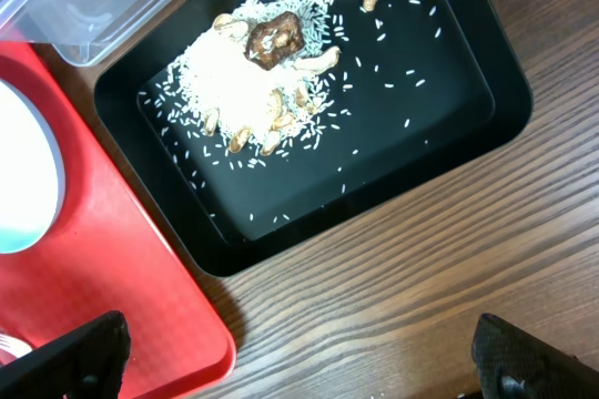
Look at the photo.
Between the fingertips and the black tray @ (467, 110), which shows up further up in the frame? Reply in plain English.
The black tray @ (467, 110) is further up in the frame.
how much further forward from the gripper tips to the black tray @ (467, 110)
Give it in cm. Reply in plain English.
Only counting the approach direction, the black tray @ (467, 110) is forward of the fingertip plane by 19.0 centimetres.
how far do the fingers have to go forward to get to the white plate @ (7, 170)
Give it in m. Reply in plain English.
Counting only the direction the gripper points, the white plate @ (7, 170) is ahead of the jaw tips by 0.261 metres.
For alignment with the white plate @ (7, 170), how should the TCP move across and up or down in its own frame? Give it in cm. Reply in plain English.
To line the gripper up with the white plate @ (7, 170) in its own frame, it should move 29.5 centimetres to the left and 5.1 centimetres down.
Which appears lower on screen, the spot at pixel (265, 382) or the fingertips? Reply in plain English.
The spot at pixel (265, 382) is lower in the 2D image.
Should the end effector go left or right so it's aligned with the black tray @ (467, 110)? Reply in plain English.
In the photo, the black tray @ (467, 110) is found to the right of the gripper.
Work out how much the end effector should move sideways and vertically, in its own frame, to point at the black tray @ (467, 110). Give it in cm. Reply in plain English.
To line the gripper up with the black tray @ (467, 110) in its own frame, it should move 11.9 centimetres to the right and 2.2 centimetres up.
